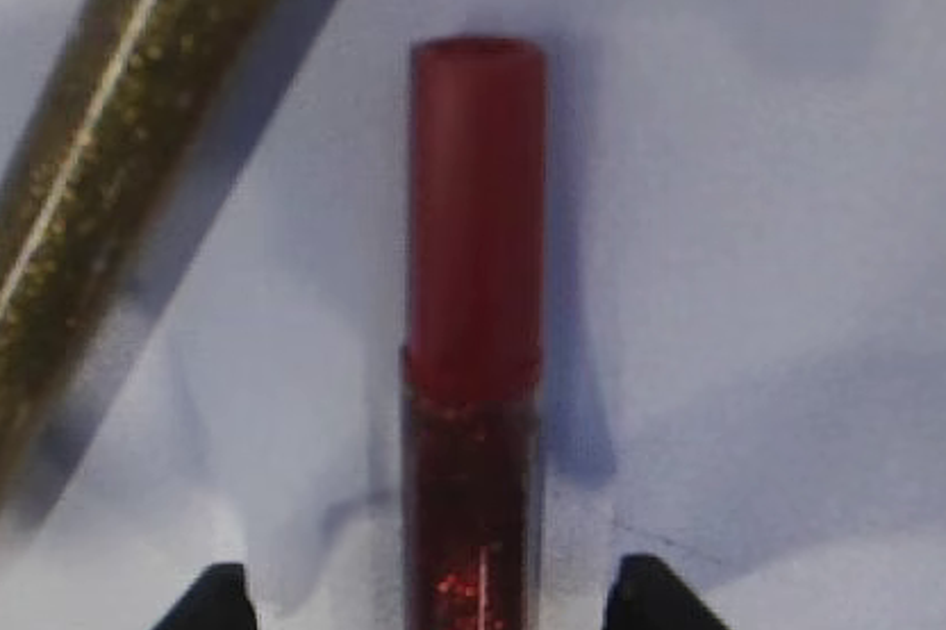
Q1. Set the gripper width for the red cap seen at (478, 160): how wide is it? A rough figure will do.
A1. About 1 cm.

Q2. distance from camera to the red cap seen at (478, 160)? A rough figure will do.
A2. About 10 cm from the camera.

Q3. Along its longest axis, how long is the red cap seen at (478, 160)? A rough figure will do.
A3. 3 cm end to end.

